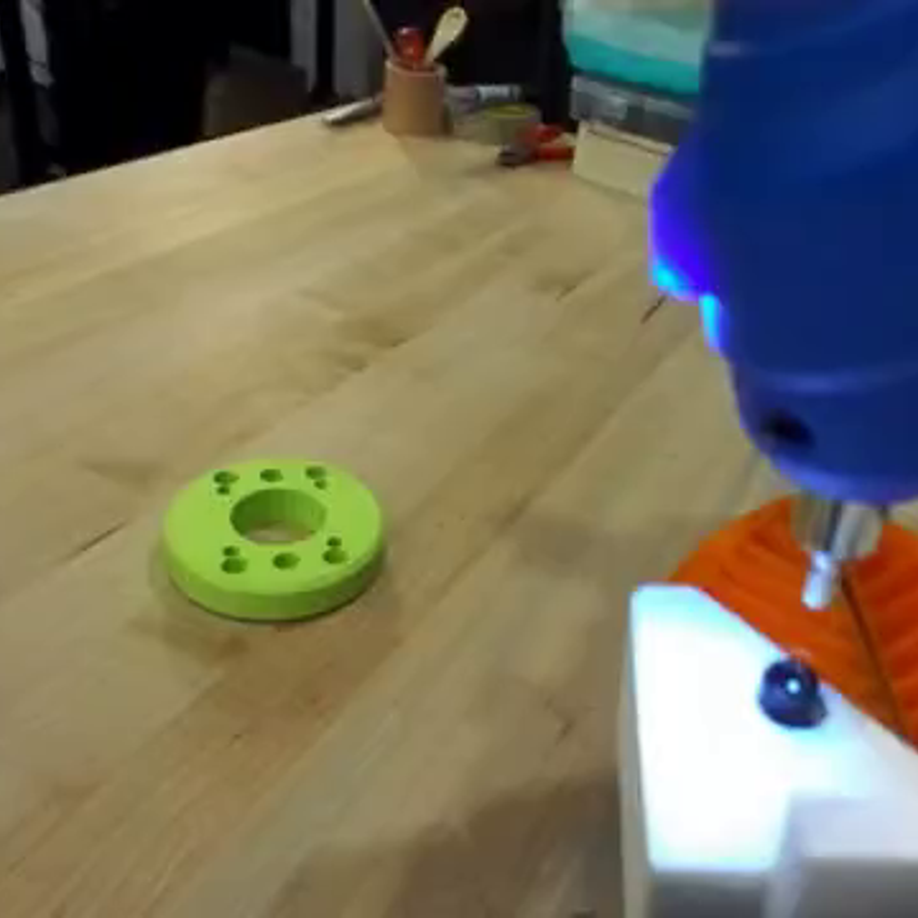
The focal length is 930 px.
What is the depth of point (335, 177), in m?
0.776
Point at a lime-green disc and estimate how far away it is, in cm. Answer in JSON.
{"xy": [276, 518], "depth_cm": 41.5}
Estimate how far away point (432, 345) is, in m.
0.574
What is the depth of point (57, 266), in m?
0.570
